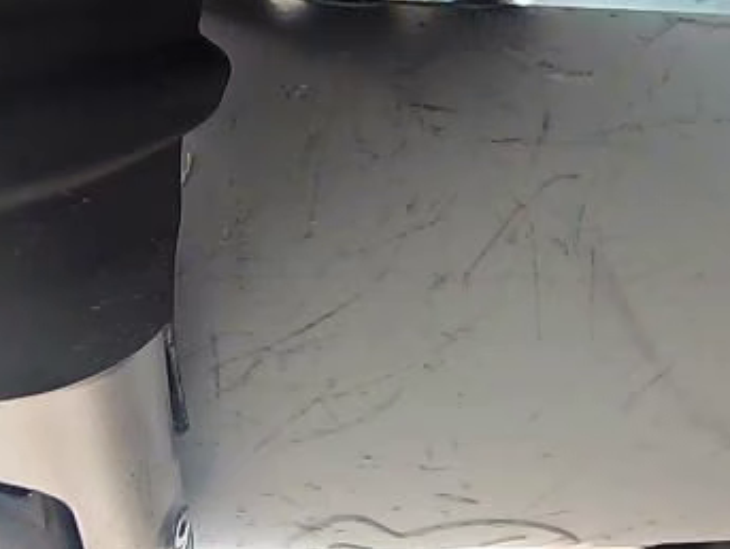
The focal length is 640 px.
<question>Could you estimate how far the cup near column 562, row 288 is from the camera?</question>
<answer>Roughly 3.2 in</answer>
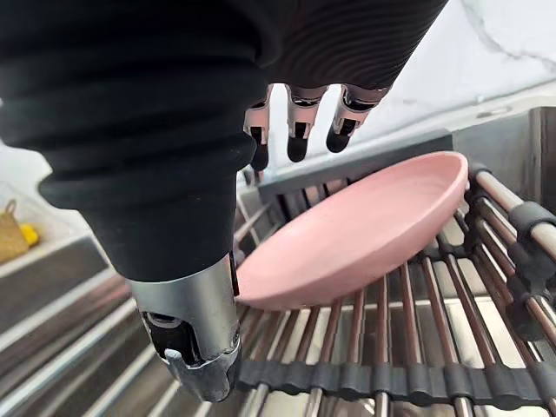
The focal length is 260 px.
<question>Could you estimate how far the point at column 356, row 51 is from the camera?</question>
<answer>Roughly 2.8 in</answer>
